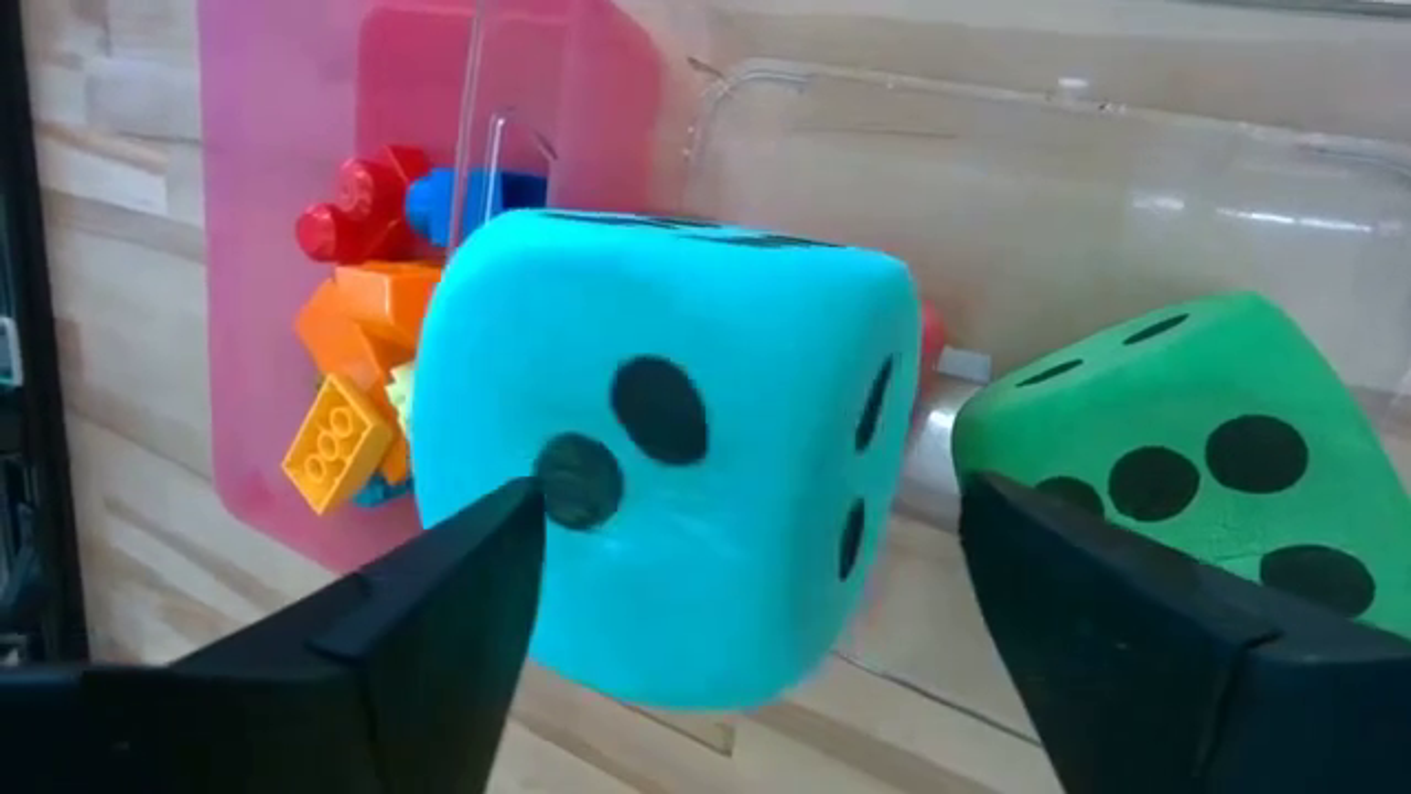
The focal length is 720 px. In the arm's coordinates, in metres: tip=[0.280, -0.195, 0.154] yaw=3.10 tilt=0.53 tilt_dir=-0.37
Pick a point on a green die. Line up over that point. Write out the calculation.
Green die: pixel (1187, 426)
Where the gripper would land: (772, 518)
Offset right in the image: about 0.060 m
Offset up in the image: about 0.003 m
Image right, in the arm's axes = (cos(yaw), sin(yaw)) = (cos(3.10), sin(3.10)) = (-0.999, 0.042)
Image up, in the arm's axes = (-sin(yaw), cos(yaw)) = (-0.042, -0.999)
Move = offset right * image right + offset up * image up = 0.060 * (-0.999, 0.042) + 0.003 * (-0.042, -0.999) = (-0.060, 0.000) m
Goal = tip + move = (0.280, -0.195) + (-0.060, 0.000) = (0.220, -0.195) m
Length of the move = sqrt((-0.060)^2 + 0.000^2) = 0.060 m
Lined up already (within 0.02 m)? 0.060 >= 0.02, so no
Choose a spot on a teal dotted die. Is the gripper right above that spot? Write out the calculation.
Teal dotted die: pixel (669, 360)
Where the gripper would land: (772, 518)
Offset right in the image: about -0.015 m
Offset up in the image: about 0.023 m
Image right, in the arm's axes = (cos(yaw), sin(yaw)) = (cos(3.10), sin(3.10)) = (-0.999, 0.042)
Image up, in the arm's axes = (-sin(yaw), cos(yaw)) = (-0.042, -0.999)
Move = offset right * image right + offset up * image up = -0.015 * (-0.999, 0.042) + 0.023 * (-0.042, -0.999) = (0.014, -0.024) m
Goal = tip + move = (0.280, -0.195) + (0.014, -0.024) = (0.294, -0.219) m
Length of the move = sqrt(0.014^2 + (-0.024)^2) = 0.028 m
Lined up (within 0.02 m)? 0.028 >= 0.02, so no
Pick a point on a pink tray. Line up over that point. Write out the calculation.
Pink tray: pixel (331, 73)
Where the gripper would land: (772, 518)
Offset right in the image: about -0.290 m
Offset up in the image: about 0.124 m
Image right, in the arm's axes = (cos(yaw), sin(yaw)) = (cos(3.10), sin(3.10)) = (-0.999, 0.042)
Image up, in the arm's axes = (-sin(yaw), cos(yaw)) = (-0.042, -0.999)
Move = offset right * image right + offset up * image up = -0.290 * (-0.999, 0.042) + 0.124 * (-0.042, -0.999) = (0.285, -0.136) m
Goal = tip + move = (0.280, -0.195) + (0.285, -0.136) = (0.565, -0.331) m
Length of the move = sqrt(0.285^2 + (-0.136)^2) = 0.316 m
Lined up already (within 0.02 m)? 0.316 >= 0.02, so no
